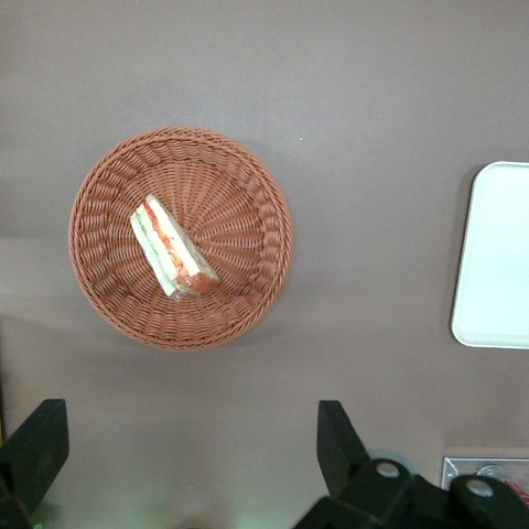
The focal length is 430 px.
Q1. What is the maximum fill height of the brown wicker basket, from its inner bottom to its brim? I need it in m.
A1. 0.041 m

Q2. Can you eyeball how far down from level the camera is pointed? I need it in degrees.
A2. 79 degrees

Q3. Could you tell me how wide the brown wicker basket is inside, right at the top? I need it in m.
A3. 0.274 m

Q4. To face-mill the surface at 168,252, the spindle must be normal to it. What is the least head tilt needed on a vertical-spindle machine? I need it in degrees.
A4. 41 degrees

